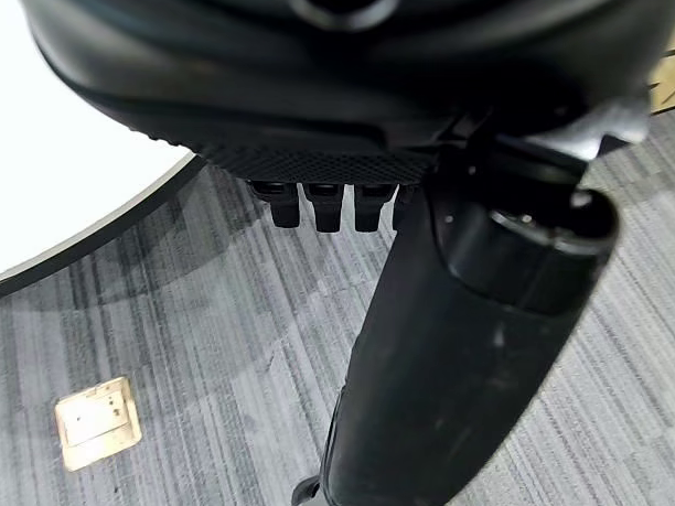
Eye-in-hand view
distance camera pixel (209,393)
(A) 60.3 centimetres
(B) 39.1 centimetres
A
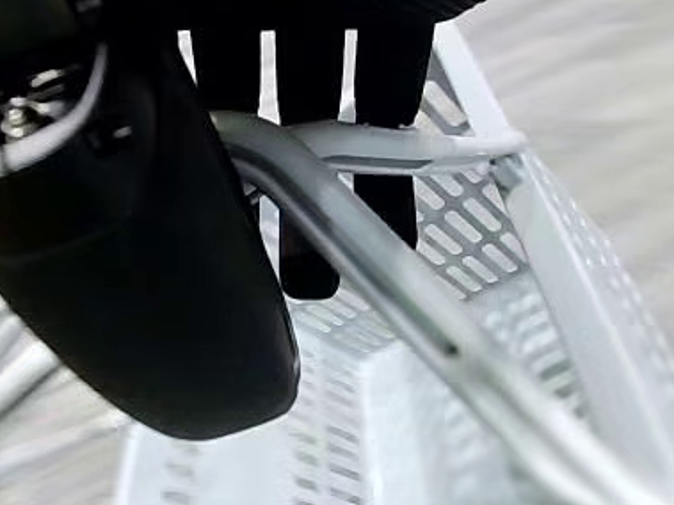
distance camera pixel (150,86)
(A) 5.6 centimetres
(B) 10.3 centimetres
A
